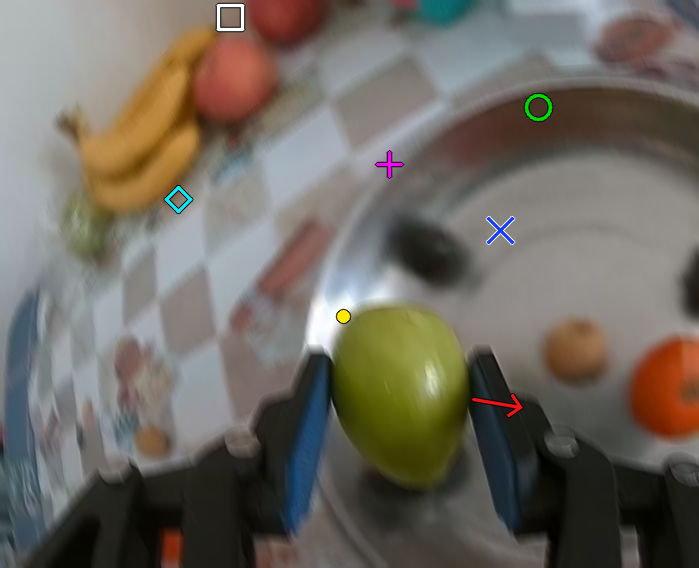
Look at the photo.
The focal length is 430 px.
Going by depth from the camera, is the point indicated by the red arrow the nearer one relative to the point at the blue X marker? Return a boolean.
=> true
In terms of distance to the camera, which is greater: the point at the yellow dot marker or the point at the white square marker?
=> the point at the white square marker
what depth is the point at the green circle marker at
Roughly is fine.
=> 17 centimeters
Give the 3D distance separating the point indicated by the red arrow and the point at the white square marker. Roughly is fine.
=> 46 centimeters
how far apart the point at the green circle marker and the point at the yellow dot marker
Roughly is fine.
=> 13 centimeters
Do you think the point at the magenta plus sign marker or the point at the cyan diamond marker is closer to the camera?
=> the point at the magenta plus sign marker
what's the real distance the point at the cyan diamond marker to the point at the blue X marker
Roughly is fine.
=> 29 centimeters
